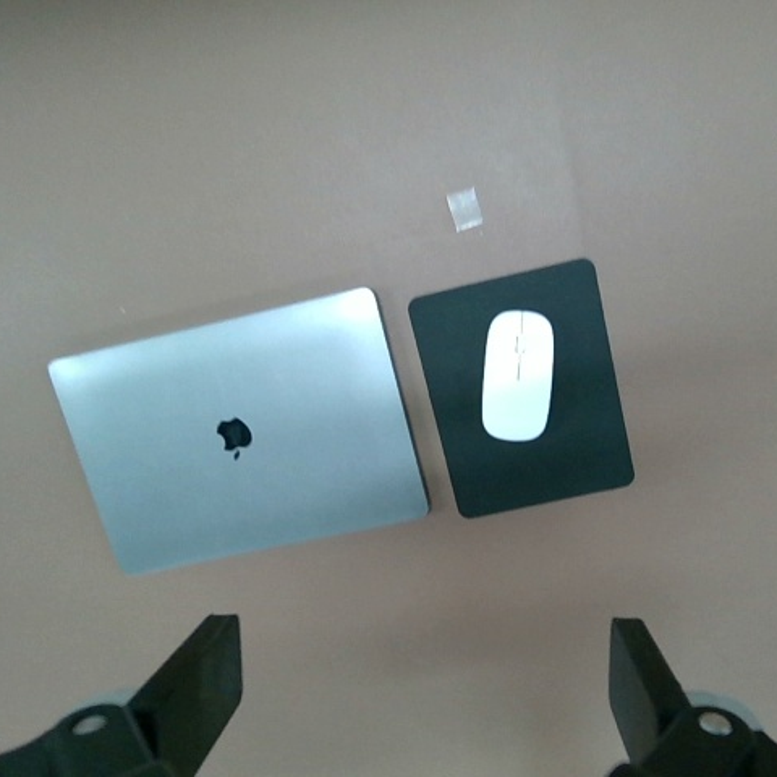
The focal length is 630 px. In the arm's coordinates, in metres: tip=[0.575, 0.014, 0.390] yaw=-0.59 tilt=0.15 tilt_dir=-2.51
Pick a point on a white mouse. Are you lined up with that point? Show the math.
White mouse: pixel (520, 339)
Spot straight below the gripper: (477, 364)
Error right in the picture ≈ 0.037 m
Error up in the picture ≈ 0.024 m
Picture right, in the arm's axes = (cos(yaw), sin(yaw)) = (cos(-0.59), sin(-0.59)) = (0.831, -0.556)
Picture up, in the arm's axes = (-sin(yaw), cos(yaw)) = (0.556, 0.831)
Move = error right · picture right + error up · picture up = 0.037 · (0.831, -0.556) + 0.024 · (0.556, 0.831) = (0.044, -0.001) m
Goal = tip + move = (0.575, 0.014) + (0.044, -0.001) = (0.619, 0.013) m
Length of the move = √(0.044² + (-0.001)²) = 0.044 m
Lined up (within 0.02 m)? 0.044 ≥ 0.02, so no
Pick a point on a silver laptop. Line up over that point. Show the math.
Silver laptop: pixel (251, 433)
Spot straight below the gripper: (477, 364)
Error right in the picture ≈ -0.203 m
Error up in the picture ≈ -0.056 m
Picture right, in the arm's axes = (cos(yaw), sin(yaw)) = (cos(-0.59), sin(-0.59)) = (0.831, -0.556)
Picture up, in the arm's axes = (-sin(yaw), cos(yaw)) = (0.556, 0.831)
Move = error right · picture right + error up · picture up = -0.203 · (0.831, -0.556) + (-0.056) · (0.556, 0.831) = (-0.200, 0.066) m
Goal = tip + move = (0.575, 0.014) + (-0.200, 0.066) = (0.375, 0.080) m
Length of the move = √((-0.200)² + 0.066²) = 0.211 m
Already lined up (within 0.02 m)? 0.211 ≥ 0.02, so no
